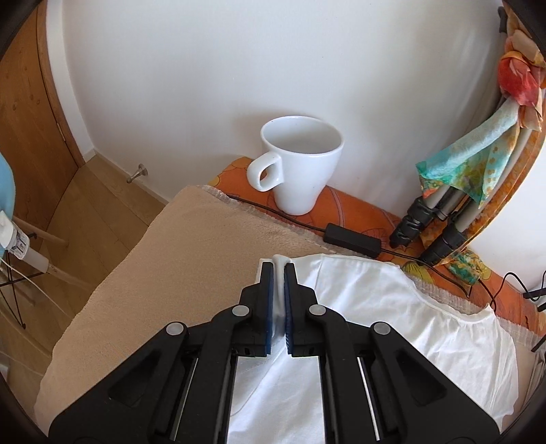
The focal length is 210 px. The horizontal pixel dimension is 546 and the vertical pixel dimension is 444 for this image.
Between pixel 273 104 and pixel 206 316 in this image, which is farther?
pixel 273 104

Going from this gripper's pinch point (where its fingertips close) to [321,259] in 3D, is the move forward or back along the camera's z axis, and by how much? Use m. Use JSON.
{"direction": "forward", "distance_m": 0.062}

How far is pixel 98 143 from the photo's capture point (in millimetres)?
757

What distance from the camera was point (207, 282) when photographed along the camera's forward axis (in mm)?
187

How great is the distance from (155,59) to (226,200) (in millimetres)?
306

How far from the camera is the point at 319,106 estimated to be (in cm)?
21.1

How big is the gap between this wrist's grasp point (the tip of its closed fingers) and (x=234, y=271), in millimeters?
77

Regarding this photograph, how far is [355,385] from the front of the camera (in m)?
0.042

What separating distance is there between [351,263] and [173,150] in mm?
429

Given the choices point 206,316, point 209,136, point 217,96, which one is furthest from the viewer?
point 209,136

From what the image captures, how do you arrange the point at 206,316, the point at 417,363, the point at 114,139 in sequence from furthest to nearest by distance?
the point at 114,139 → the point at 206,316 → the point at 417,363

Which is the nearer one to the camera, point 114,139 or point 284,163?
point 284,163

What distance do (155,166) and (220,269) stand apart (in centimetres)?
48.0

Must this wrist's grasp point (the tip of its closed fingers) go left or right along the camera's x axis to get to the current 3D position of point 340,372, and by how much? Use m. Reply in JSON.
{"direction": "right", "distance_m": 0.019}

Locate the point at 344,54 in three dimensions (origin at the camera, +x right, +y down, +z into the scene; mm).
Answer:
(71, -159, 153)

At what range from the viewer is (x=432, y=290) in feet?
0.597

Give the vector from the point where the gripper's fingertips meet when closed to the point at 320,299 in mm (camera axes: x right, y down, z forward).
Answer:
(41, 37, 40)

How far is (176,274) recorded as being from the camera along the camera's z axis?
0.189 m

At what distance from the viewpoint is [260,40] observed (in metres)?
0.178

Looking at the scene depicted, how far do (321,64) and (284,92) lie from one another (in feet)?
0.194

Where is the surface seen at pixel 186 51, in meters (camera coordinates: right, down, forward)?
(-0.130, -0.248, 0.224)

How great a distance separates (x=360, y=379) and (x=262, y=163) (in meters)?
0.163

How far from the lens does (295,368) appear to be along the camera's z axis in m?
0.136

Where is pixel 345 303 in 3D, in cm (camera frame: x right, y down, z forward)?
(6.4, 7.8, 16.7)

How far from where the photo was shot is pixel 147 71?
28.4 cm

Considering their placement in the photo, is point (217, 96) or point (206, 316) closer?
point (206, 316)

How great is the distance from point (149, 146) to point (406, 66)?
572mm
